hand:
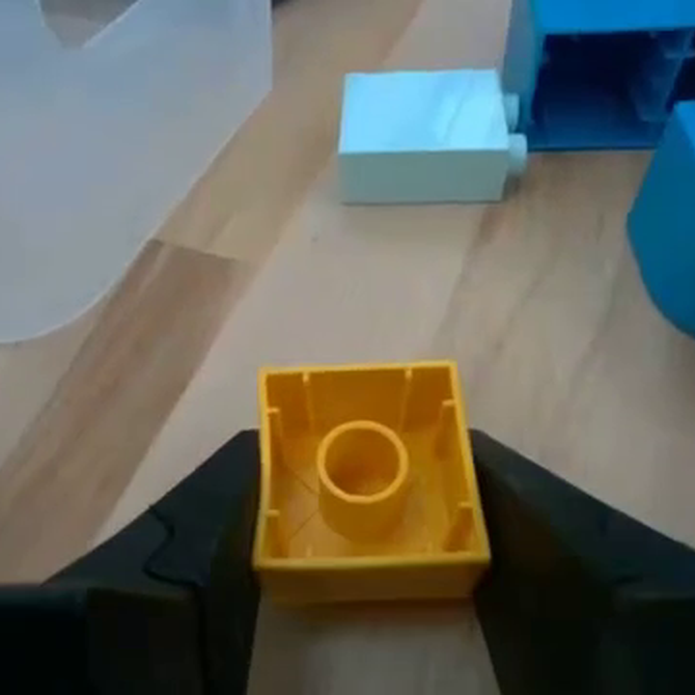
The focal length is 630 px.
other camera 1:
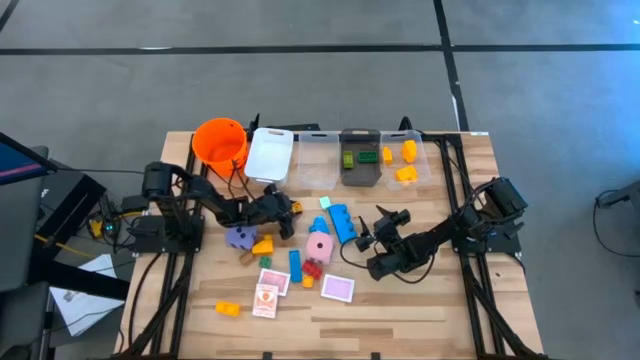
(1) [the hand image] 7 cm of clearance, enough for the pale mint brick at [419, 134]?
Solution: Yes.
